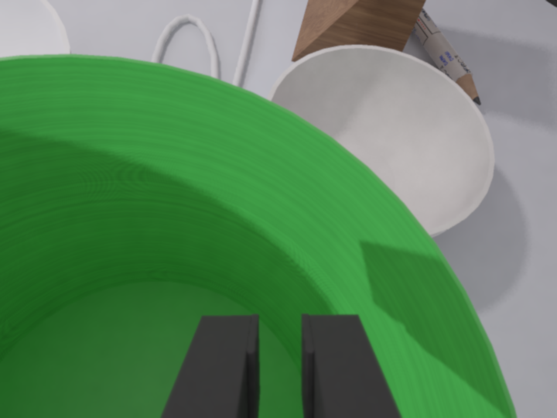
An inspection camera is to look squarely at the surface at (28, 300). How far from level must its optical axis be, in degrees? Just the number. 4
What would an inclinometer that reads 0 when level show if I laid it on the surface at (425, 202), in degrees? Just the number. 45
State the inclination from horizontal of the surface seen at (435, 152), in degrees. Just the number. 50
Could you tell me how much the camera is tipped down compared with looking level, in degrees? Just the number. 62
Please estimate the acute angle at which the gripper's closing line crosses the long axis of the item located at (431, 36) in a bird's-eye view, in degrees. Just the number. 68
